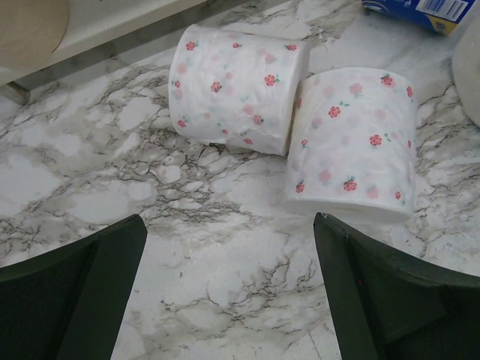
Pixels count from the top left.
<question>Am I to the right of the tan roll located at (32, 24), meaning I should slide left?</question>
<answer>yep</answer>
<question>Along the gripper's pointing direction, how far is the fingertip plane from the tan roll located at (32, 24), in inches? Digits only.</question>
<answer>9.6</answer>
